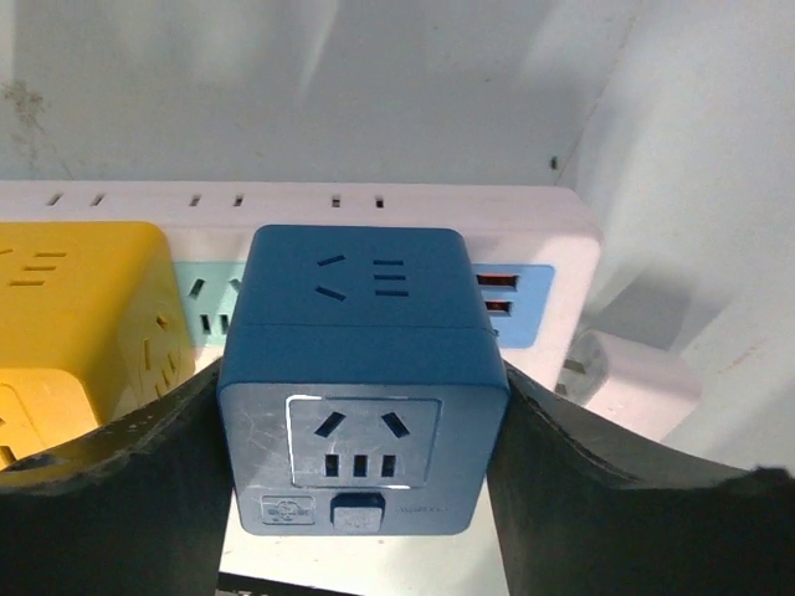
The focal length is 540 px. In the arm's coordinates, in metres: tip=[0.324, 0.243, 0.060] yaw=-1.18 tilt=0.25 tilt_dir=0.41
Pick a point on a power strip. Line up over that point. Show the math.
Power strip: at (526, 226)
Going straight down, the gripper lands at: (358, 363)
Offset right in the image ≈ 0.049 m
Offset up in the image ≈ 0.027 m
Image right, in the arm's axes = (cos(yaw), sin(yaw)) = (cos(-1.18), sin(-1.18)) = (0.381, -0.925)
Image up, in the arm's axes = (-sin(yaw), cos(yaw)) = (0.925, 0.381)
Move = offset right · image right + offset up · image up = 0.049 · (0.381, -0.925) + 0.027 · (0.925, 0.381) = (0.044, -0.035) m
Goal = tip + move = (0.324, 0.243) + (0.044, -0.035) = (0.368, 0.208) m
Distance to move = √(0.044² + (-0.035)²) = 0.056 m
Lined up before the move (within 0.02 m)? 0.056 ≥ 0.02, so no
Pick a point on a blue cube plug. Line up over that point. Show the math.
Blue cube plug: at (365, 391)
Going straight down, the gripper lands at: (358, 363)
Offset right in the image ≈ 0.003 m
Offset up in the image ≈ 0.028 m (measured parallel to the ground, though from here the point appears below the landing spot)
Image right, in the arm's axes = (cos(yaw), sin(yaw)) = (cos(-1.18), sin(-1.18)) = (0.381, -0.925)
Image up, in the arm's axes = (-sin(yaw), cos(yaw)) = (0.925, 0.381)
Move = offset right · image right + offset up · image up = 0.003 · (0.381, -0.925) + 0.028 · (0.925, 0.381) = (0.027, 0.008) m
Goal = tip + move = (0.324, 0.243) + (0.027, 0.008) = (0.351, 0.251) m
Distance to move = √(0.027² + 0.008²) = 0.028 m
Lined up before the move (within 0.02 m)? 0.028 ≥ 0.02, so no
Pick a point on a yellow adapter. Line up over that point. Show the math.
Yellow adapter: at (18, 340)
Going straight down, the gripper lands at: (358, 363)
Offset right in the image ≈ -0.067 m
Offset up in the image ≈ 0.034 m
Image right, in the arm's axes = (cos(yaw), sin(yaw)) = (cos(-1.18), sin(-1.18)) = (0.381, -0.925)
Image up, in the arm's axes = (-sin(yaw), cos(yaw)) = (0.925, 0.381)
Move = offset right · image right + offset up · image up = -0.067 · (0.381, -0.925) + 0.034 · (0.925, 0.381) = (0.006, 0.075) m
Goal = tip + move = (0.324, 0.243) + (0.006, 0.075) = (0.330, 0.318) m
Distance to move = √(0.006² + 0.075²) = 0.075 m
Lined up before the move (within 0.02 m)? 0.075 ≥ 0.02, so no
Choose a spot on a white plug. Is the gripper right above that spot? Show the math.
White plug: at (625, 379)
Going straight down, the gripper lands at: (358, 363)
Offset right in the image ≈ 0.097 m
Offset up in the image ≈ -0.037 m
Image right, in the arm's axes = (cos(yaw), sin(yaw)) = (cos(-1.18), sin(-1.18)) = (0.381, -0.925)
Image up, in the arm's axes = (-sin(yaw), cos(yaw)) = (0.925, 0.381)
Move = offset right · image right + offset up · image up = 0.097 · (0.381, -0.925) + (-0.037) · (0.925, 0.381) = (0.003, -0.104) m
Goal = tip + move = (0.324, 0.243) + (0.003, -0.104) = (0.327, 0.139) m
Distance to move = √(0.003² + (-0.104)²) = 0.104 m
Lined up (within 0.02 m)? 0.104 ≥ 0.02, so no
